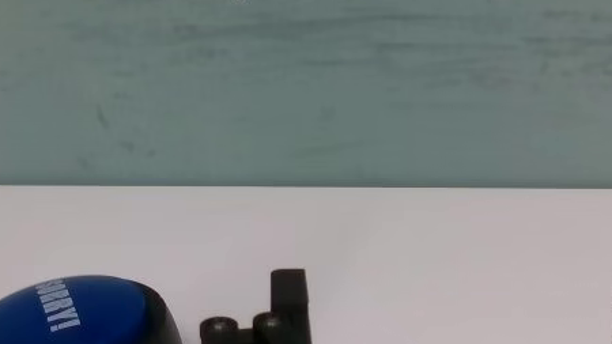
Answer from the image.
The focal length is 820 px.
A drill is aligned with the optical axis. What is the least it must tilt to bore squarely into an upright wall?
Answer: ~20 deg
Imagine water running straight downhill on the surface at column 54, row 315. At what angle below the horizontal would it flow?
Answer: ~6 deg
